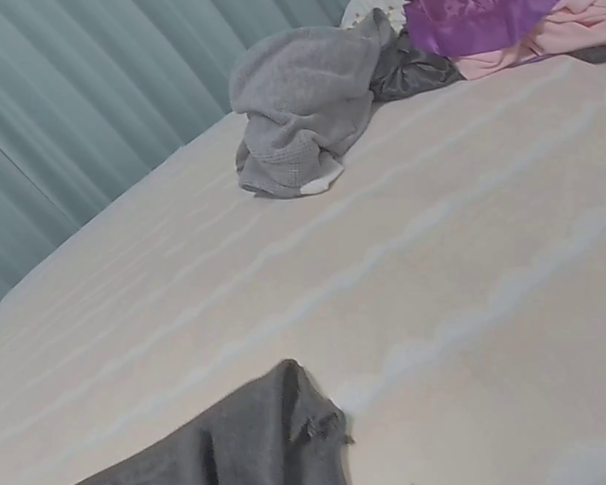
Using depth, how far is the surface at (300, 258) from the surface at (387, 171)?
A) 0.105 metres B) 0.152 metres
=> A
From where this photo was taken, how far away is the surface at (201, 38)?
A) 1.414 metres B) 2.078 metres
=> A
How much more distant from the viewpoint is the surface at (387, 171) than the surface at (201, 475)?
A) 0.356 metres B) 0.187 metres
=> B
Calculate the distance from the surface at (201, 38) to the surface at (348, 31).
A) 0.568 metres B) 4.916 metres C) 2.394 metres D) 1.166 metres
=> D
